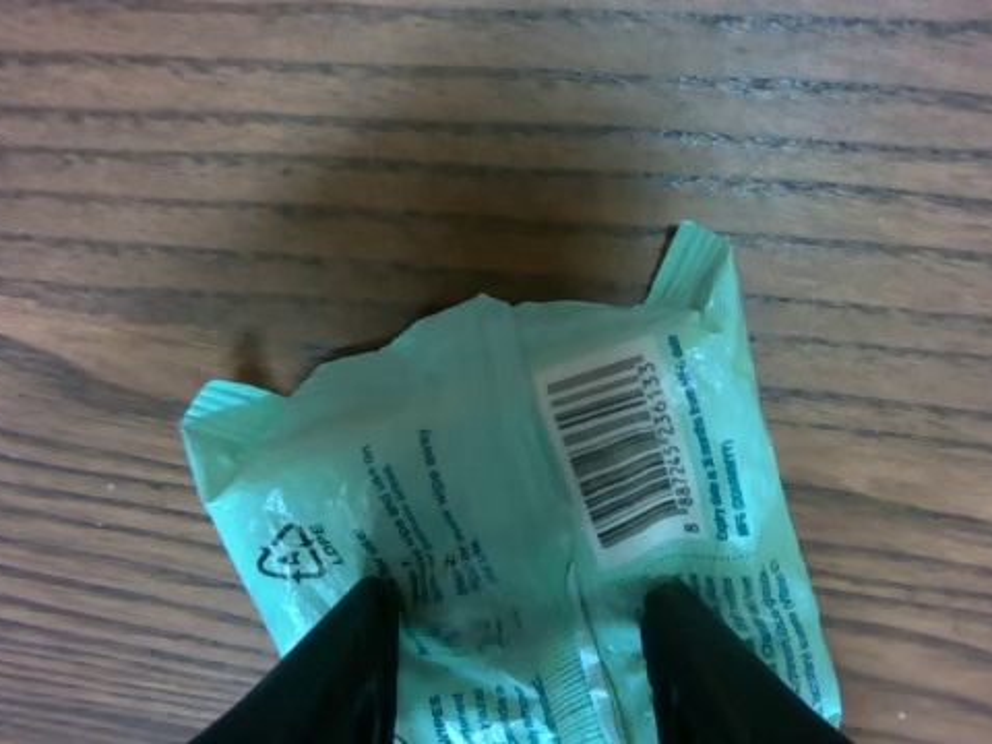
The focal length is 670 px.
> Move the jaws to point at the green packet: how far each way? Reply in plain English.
In the plane normal to the approach direction, the tool must move to align with the green packet by 0.1 in left and 0.9 in up.
